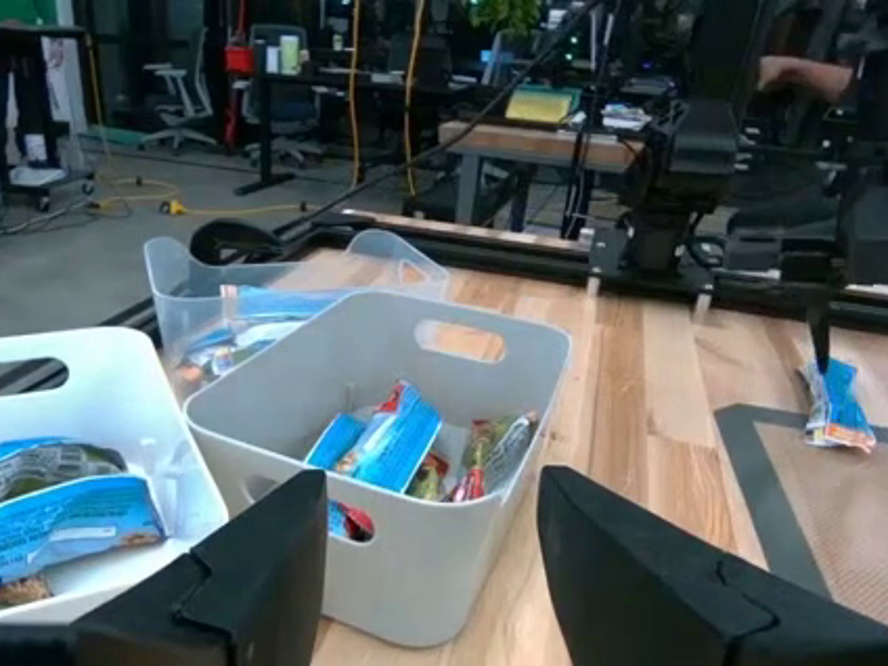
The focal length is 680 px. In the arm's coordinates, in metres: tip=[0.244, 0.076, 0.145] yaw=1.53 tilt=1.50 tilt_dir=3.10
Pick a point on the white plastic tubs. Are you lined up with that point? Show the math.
White plastic tubs: pixel (403, 453)
Where the gripper would land if it went straight down: below the image
Offset right in the image ≈ 0.009 m
Offset up in the image ≈ 0.216 m
Image right, in the arm's axes = (cos(yaw), sin(yaw)) = (cos(1.53), sin(1.53)) = (0.041, 0.999)
Image up, in the arm's axes = (-sin(yaw), cos(yaw)) = (-0.999, 0.041)
Move = offset right × image right + offset up × image up = 0.009 × (0.041, 0.999) + 0.216 × (-0.999, 0.041) = (-0.215, 0.018) m
New position = tip + move = (0.244, 0.076) + (-0.215, 0.018) = (0.029, 0.094) m
Distance to move = √((-0.215)² + 0.018²) = 0.216 m
Lined up (within 0.02 m)? 0.216 ≥ 0.02, so no
